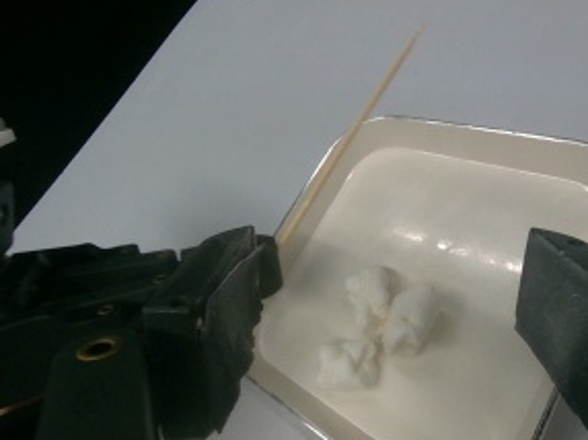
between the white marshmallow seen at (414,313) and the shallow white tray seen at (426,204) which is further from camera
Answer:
the shallow white tray
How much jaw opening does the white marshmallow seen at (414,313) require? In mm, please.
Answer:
approx. 18 mm
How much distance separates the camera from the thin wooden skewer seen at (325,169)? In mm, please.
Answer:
approx. 249 mm
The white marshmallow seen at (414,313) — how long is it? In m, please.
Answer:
approx. 0.030 m
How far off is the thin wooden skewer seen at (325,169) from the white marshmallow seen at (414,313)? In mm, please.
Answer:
approx. 107 mm
